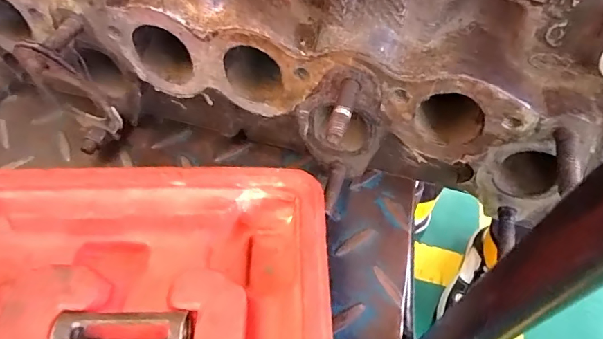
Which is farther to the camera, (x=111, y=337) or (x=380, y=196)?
(x=380, y=196)

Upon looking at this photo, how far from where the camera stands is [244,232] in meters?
0.217

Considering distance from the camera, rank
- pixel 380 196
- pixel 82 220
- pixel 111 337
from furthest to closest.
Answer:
pixel 380 196 > pixel 82 220 > pixel 111 337

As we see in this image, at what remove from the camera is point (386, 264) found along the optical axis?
219 mm

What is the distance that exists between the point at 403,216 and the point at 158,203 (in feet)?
0.401

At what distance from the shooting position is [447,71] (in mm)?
168

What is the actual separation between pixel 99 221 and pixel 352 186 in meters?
0.128

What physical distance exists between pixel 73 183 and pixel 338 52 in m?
0.135

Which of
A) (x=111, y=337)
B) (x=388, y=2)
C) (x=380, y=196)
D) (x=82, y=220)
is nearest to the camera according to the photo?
(x=388, y=2)

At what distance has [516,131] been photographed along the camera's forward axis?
181 mm

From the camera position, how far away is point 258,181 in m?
0.210

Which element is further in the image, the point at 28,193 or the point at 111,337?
the point at 28,193

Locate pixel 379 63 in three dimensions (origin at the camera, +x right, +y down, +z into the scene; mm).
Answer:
(31, -42, 173)

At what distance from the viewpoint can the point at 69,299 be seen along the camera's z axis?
0.582ft

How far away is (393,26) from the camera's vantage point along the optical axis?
0.555 feet

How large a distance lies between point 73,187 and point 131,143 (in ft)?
0.190

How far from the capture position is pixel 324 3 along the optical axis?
0.560ft

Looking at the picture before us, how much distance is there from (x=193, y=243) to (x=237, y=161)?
6.3 cm

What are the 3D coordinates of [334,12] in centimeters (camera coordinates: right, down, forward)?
(1.3, -6.1, 16.8)

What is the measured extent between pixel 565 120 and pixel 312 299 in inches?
4.73

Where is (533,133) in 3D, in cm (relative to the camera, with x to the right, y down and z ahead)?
(9.5, -1.5, 17.9)

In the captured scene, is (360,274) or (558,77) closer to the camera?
(558,77)

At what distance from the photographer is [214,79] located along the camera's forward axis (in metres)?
0.210
